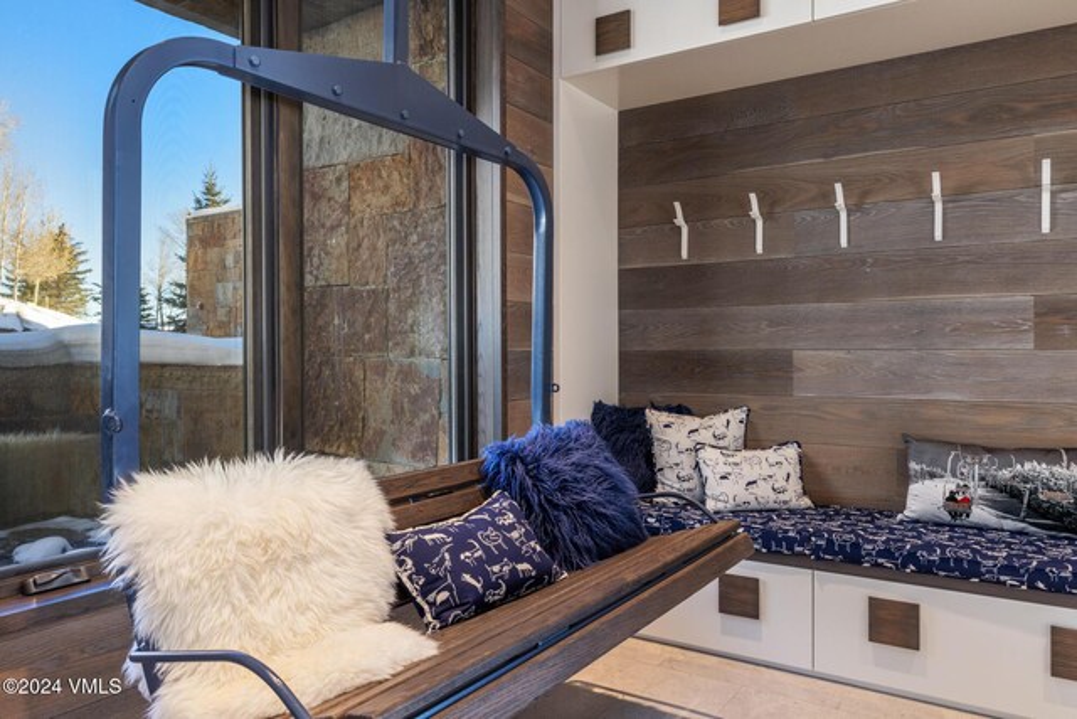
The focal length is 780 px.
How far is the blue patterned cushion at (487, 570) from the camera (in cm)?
167.3
